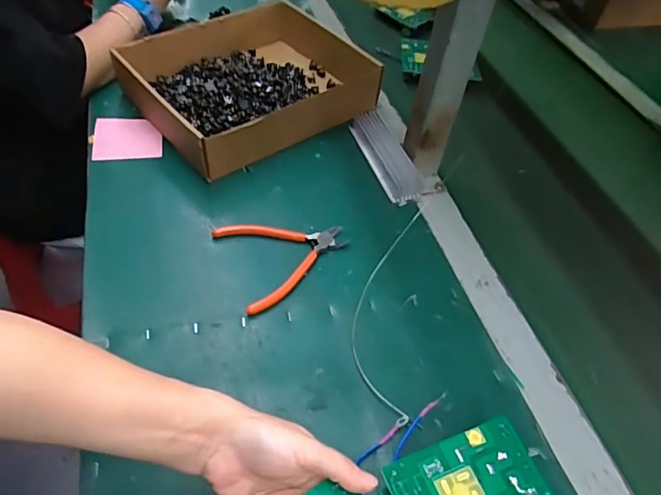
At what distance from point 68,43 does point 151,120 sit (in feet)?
0.49

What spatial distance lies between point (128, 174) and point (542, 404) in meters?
0.54

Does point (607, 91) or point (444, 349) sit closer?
point (444, 349)

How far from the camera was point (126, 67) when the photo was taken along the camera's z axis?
0.65m

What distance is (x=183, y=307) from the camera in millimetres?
501

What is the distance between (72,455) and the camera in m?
1.08

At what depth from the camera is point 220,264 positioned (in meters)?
0.55

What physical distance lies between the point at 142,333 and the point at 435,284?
31.1 centimetres

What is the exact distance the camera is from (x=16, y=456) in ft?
3.39

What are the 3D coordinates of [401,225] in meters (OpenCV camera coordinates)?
(0.086, -0.027, 0.600)

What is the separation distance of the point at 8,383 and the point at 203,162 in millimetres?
392

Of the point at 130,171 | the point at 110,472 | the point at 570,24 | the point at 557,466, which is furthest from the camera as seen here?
the point at 570,24

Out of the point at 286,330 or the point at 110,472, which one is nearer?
the point at 110,472

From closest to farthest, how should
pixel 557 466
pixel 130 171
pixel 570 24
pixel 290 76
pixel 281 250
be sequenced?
pixel 557 466, pixel 281 250, pixel 130 171, pixel 290 76, pixel 570 24

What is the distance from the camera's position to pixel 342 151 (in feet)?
2.23

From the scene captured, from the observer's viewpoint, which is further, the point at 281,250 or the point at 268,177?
the point at 268,177

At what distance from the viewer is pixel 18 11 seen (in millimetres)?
637

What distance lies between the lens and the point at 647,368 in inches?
22.88

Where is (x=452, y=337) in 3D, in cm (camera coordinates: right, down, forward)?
(12.6, 9.3, 51.2)

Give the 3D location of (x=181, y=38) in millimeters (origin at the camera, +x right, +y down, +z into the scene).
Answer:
(-223, -313, 740)

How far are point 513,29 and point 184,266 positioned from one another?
2.274ft

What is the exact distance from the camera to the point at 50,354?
0.30 m

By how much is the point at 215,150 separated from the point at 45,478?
2.873 ft
